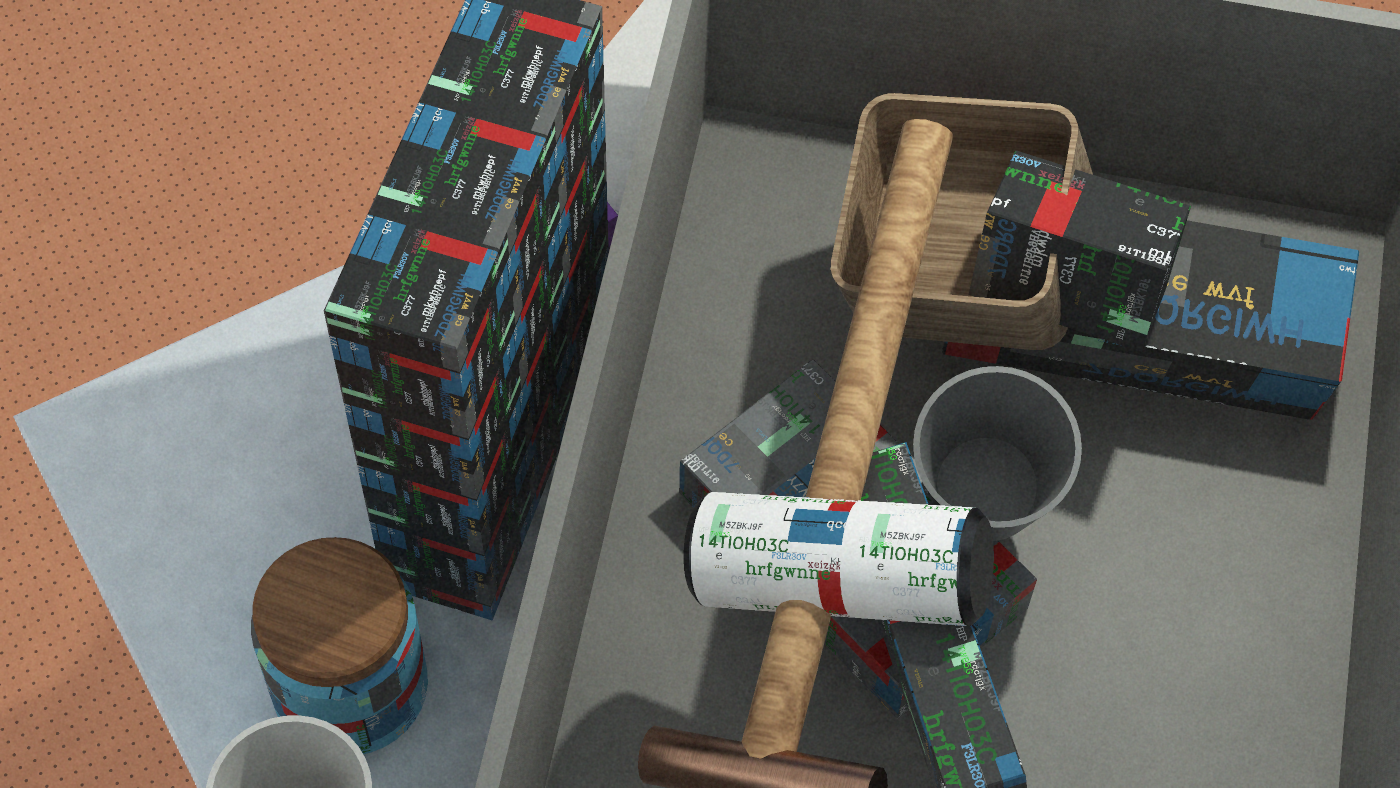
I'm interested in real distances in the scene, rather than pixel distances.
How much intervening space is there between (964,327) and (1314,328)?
18.0 cm

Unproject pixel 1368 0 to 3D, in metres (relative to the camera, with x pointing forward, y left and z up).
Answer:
(2.267, -0.581, 0.342)

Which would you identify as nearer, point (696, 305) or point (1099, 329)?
point (1099, 329)

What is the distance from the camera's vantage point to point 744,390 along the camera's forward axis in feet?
4.518

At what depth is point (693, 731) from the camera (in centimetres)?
128.5

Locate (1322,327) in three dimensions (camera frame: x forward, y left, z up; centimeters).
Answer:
(131.2, -31.3, 3.3)

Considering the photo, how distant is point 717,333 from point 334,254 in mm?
799

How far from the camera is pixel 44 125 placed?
218.1 centimetres

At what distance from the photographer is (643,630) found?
131.1cm

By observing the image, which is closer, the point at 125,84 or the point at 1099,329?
the point at 1099,329

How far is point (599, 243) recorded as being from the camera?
1.306m

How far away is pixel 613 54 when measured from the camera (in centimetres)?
148.2

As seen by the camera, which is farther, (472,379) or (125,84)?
(125,84)

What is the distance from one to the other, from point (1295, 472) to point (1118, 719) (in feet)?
0.565

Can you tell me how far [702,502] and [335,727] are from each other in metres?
0.196

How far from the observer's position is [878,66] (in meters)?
1.401

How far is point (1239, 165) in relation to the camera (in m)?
1.415
